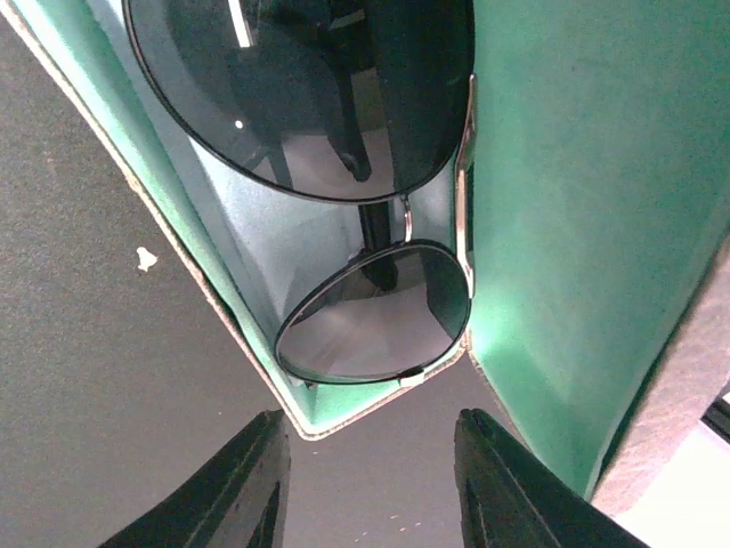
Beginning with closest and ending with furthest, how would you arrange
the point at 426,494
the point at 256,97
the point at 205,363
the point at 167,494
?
the point at 256,97
the point at 205,363
the point at 167,494
the point at 426,494

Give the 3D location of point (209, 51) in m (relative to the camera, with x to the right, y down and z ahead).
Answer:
(-0.025, -0.037, 0.074)

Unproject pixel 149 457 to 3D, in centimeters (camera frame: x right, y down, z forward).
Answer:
(-7.0, 6.1, 14.8)

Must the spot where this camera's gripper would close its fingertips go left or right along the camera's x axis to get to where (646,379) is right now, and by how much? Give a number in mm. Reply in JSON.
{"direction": "right", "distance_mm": 39}

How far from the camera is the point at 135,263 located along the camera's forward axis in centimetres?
10.5

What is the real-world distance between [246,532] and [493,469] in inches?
1.62

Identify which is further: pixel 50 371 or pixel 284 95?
pixel 50 371

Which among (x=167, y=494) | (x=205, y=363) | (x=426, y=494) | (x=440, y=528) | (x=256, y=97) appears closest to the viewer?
(x=256, y=97)

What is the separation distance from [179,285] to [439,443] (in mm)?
181

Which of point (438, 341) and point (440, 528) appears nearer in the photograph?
point (438, 341)

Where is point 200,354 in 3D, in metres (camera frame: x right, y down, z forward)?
(-0.047, 0.023, 0.131)

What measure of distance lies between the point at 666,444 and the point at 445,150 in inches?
2.85

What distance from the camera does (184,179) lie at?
0.09 meters

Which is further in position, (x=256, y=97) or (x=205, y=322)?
(x=205, y=322)

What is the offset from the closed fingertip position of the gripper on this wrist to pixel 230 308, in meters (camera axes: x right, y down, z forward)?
(-0.034, -0.025, 0.013)

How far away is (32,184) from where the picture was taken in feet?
0.28

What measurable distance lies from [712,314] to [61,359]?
133 millimetres

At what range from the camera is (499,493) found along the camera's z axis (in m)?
0.07

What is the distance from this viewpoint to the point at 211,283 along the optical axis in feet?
0.33

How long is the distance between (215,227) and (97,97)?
37mm

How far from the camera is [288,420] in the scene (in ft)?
0.55

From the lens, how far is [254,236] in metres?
0.11

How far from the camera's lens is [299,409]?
0.14 meters

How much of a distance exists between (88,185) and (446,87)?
76mm

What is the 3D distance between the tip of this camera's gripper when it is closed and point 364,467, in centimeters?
14.0

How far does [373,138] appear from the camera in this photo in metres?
0.09

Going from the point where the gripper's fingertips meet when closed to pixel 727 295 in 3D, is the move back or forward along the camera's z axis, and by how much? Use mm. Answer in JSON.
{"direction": "back", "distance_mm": 47}
